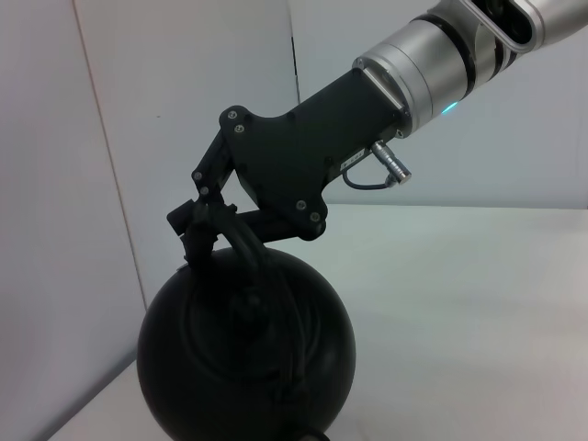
How far off is the surface at column 565, row 412 from whoever took this picture, in cm? 40.0 centimetres
I'm trying to figure out how much farther back the surface at column 477, row 301 is than the surface at column 405, row 371. Any idea, in cm? 8.9 centimetres
I want to know how far the surface at column 405, row 371 is from the surface at column 477, row 301. Use cm. 13.4 centimetres
how far the surface at column 163, row 275 from the surface at column 418, row 399
Use cm. 29.1 centimetres
